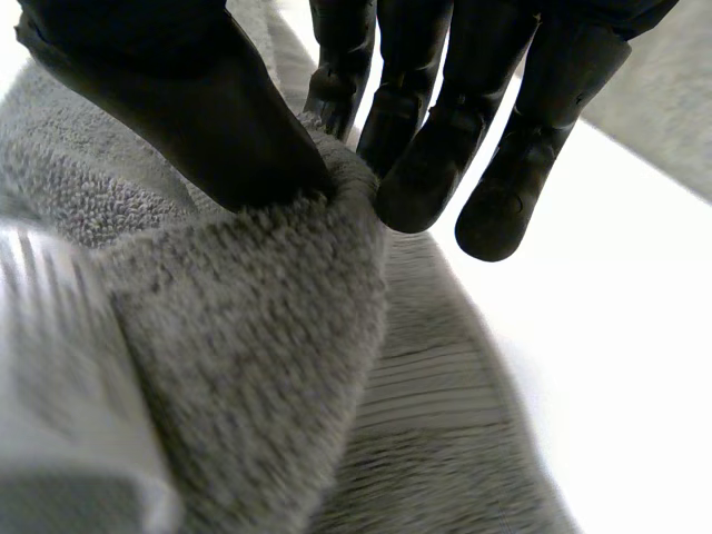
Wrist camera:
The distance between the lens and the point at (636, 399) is 20.2 cm.
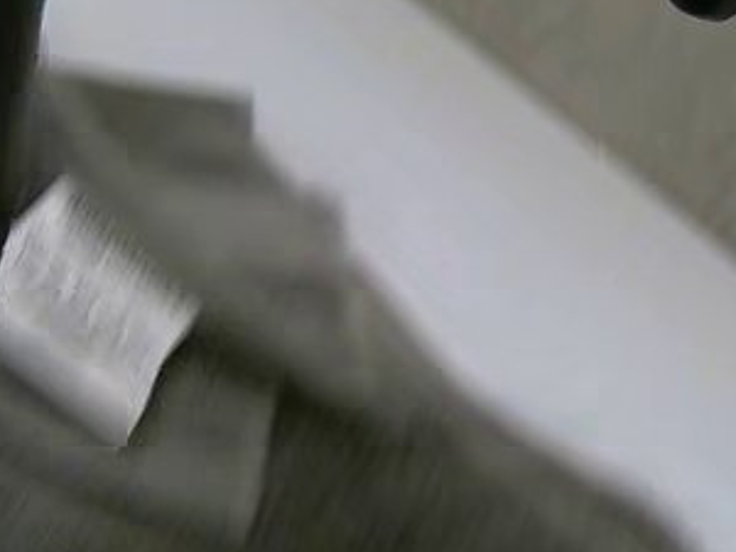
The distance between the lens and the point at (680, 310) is 53.3 cm.
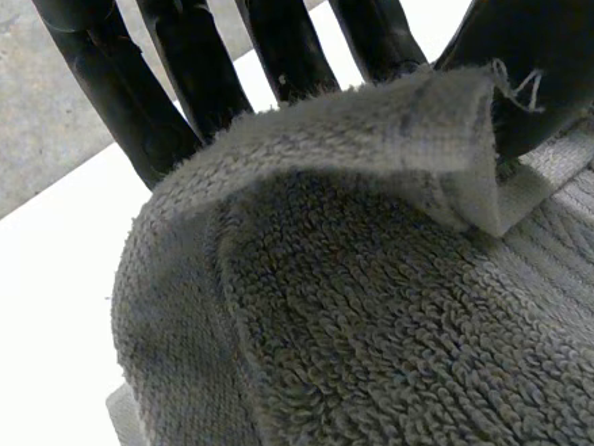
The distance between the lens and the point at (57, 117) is 52.8 cm.
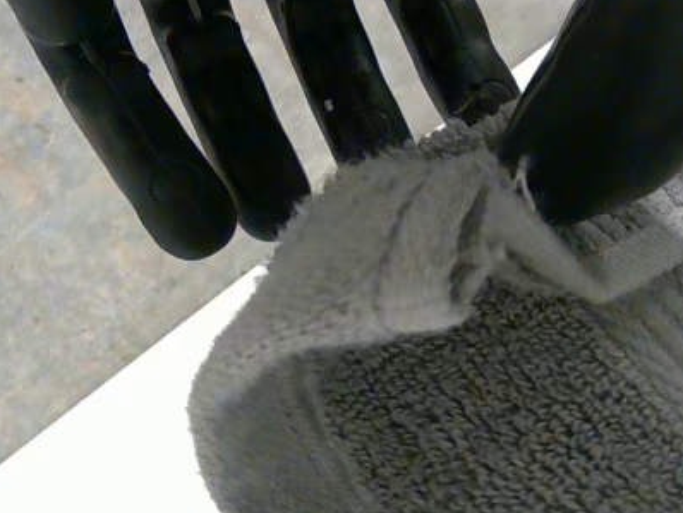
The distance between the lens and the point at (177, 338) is 49.4 cm.
